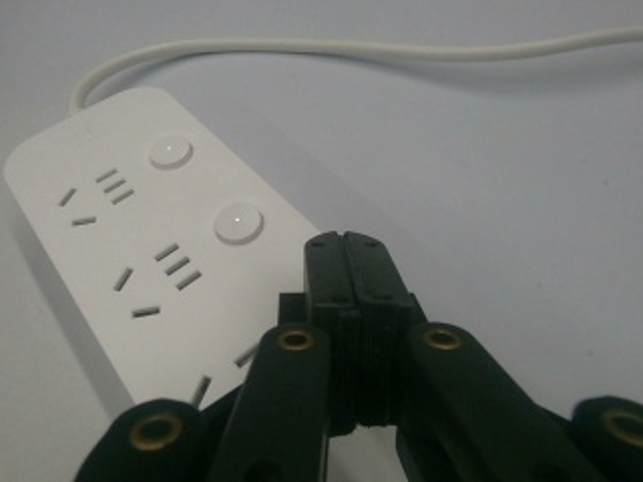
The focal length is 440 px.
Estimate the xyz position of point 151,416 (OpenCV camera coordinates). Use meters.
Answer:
(-0.023, 0.024, 0.057)

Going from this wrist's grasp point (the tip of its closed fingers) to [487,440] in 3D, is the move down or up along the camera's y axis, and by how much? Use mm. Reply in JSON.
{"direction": "down", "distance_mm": 17}

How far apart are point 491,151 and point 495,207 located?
0.03 m

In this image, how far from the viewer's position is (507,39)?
241mm

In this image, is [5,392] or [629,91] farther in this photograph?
[629,91]

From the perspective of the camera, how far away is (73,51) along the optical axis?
0.24 m

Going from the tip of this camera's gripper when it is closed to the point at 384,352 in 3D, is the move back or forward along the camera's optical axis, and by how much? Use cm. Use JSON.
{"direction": "back", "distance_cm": 3.4}

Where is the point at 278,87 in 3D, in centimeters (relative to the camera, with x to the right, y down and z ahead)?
(-2.2, -7.8, 22.0)

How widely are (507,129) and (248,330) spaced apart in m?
0.15

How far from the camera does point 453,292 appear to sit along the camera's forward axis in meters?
0.16

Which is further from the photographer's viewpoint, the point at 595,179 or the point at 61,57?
the point at 61,57

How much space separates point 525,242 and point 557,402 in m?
0.06

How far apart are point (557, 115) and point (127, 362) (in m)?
0.21

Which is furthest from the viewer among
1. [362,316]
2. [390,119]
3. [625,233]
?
[390,119]

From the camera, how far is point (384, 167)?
0.620ft

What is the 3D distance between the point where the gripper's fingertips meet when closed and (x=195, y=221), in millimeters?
48

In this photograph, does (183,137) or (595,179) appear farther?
(595,179)

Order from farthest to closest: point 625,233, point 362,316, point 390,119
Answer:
point 390,119 > point 625,233 > point 362,316

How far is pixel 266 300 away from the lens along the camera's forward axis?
0.395 ft

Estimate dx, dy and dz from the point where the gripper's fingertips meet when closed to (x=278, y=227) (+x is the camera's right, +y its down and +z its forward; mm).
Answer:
(-15, -11, 21)

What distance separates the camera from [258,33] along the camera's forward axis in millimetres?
250

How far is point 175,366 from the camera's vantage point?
0.11m

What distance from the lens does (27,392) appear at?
13.5cm

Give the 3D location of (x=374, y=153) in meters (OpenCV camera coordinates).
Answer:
(0.023, -0.038, 0.194)

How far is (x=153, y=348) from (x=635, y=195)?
7.36 inches

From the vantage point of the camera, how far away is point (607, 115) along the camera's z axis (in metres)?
0.21

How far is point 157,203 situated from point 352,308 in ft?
0.29
